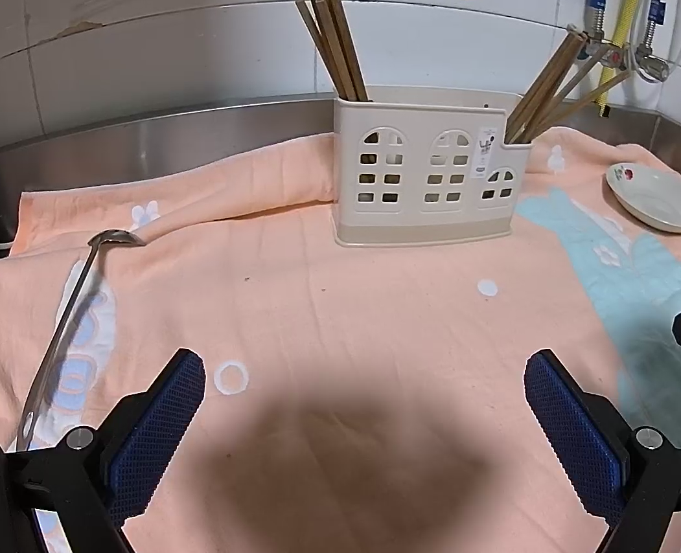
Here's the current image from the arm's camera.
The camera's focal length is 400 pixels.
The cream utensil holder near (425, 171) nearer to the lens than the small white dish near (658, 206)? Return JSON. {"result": true}
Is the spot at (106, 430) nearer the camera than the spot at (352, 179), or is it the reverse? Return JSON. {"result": "spot at (106, 430)"}
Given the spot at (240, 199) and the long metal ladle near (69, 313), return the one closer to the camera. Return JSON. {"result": "long metal ladle near (69, 313)"}
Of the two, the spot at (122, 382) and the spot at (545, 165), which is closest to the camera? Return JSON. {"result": "spot at (122, 382)"}
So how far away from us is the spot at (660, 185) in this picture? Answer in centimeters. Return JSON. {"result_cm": 47.3}
